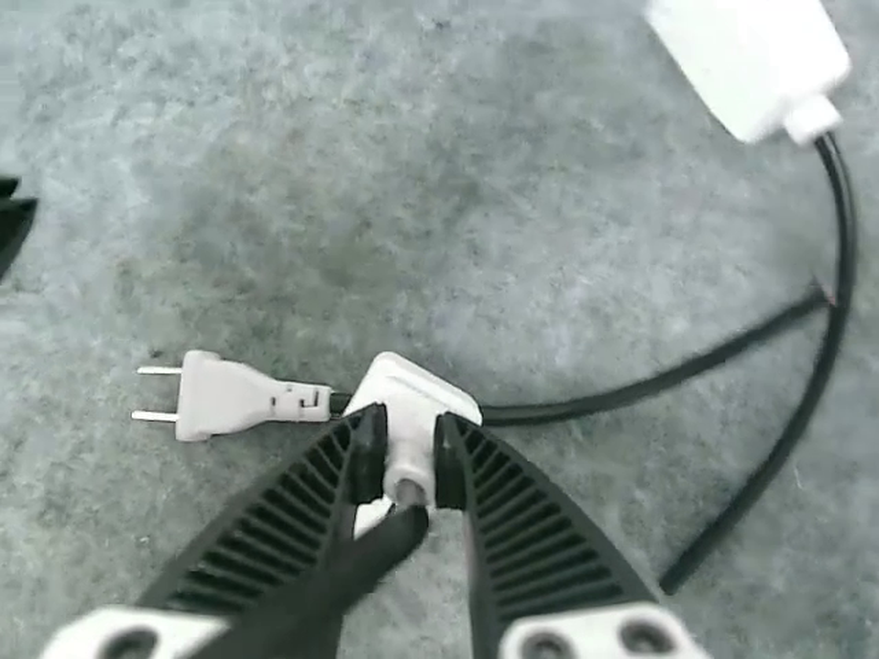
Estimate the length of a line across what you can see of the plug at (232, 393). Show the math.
Real size ≈ 1.8 cm
Opposite edges: (232, 361), (232, 433)
Size in the image = 433 − 361 = 72 px
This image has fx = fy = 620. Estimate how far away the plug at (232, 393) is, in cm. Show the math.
Depth = focal length × real size ÷ size in the image = 620 × 1.8 ÷ 72 = 15.5 cm
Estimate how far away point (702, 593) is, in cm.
15.2
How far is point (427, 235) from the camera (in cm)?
16.8
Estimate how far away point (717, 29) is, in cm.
15.2
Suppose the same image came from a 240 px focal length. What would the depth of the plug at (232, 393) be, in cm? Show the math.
Depth = focal length × real size ÷ size in the image = 240 × 1.8 ÷ 72 = 6.0 cm
